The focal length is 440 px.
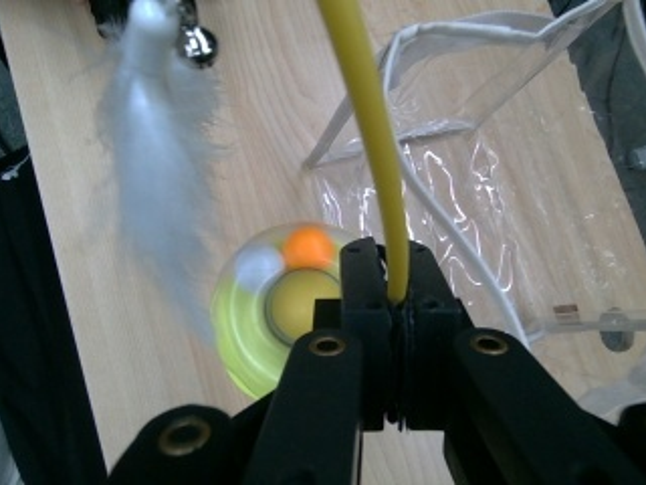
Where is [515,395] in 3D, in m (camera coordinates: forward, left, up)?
(0.057, -0.026, -0.021)

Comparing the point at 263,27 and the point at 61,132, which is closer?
the point at 61,132

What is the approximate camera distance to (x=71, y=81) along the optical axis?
0.401 meters

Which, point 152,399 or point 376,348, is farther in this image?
point 152,399

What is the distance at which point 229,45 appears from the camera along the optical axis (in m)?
0.441

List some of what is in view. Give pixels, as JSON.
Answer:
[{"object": "white feather", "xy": [156, 152]}, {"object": "small bell", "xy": [198, 41]}, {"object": "clear bag", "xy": [485, 203]}, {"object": "thin yellow rod", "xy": [368, 122]}, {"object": "orange ball", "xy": [307, 245]}]

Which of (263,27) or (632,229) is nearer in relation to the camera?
(263,27)

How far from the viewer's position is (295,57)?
1.483 ft

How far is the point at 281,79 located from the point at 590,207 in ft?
1.250

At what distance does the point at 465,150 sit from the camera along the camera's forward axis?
474 millimetres

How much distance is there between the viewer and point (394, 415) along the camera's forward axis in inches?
3.30

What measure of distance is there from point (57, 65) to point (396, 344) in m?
0.442

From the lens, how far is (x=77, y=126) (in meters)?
0.395

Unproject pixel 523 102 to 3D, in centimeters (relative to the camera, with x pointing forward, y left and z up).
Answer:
(50.5, -23.8, 16.6)

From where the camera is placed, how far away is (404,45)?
0.241m

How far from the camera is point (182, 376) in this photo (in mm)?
374

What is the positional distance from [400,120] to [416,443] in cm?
32.4

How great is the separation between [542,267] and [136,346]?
41.1cm
